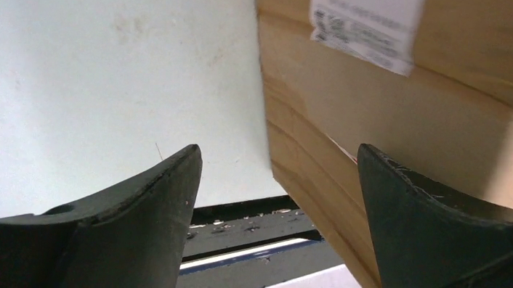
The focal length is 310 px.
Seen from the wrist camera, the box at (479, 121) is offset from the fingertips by 6.6 cm right.
